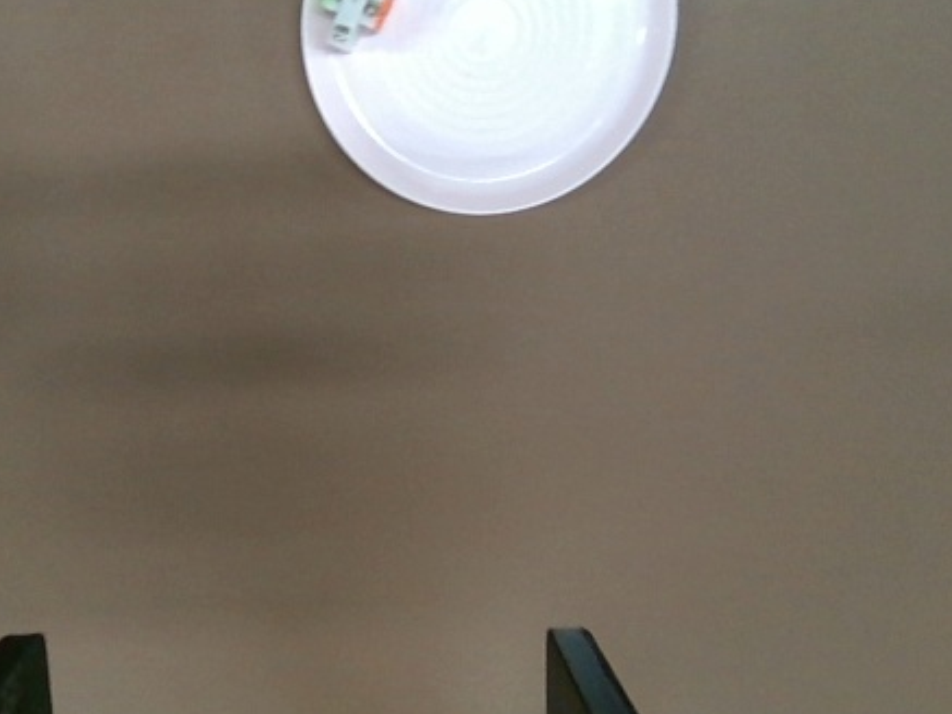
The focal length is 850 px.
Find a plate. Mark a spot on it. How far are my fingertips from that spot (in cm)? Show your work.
Where the fingertips would meet: at (298, 647), depth ~ 16.4 cm
Plate: at (510, 75), depth ~ 43.9 cm
Forward = object depth - fingertip depth = 43.9 - 16.4 = 27.5 cm
Right of the fingertips ~ 9.3 cm
Down from the fingertips ~ -19.8 cm
Distance = sqrt(forward**2 + right**2 + down**2) = sqrt(27.5**2 + 9.3**2 + (-19.8)**2) = 35.1 cm
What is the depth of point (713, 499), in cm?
50.8
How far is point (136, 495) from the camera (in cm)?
54.3
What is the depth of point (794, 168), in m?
0.444
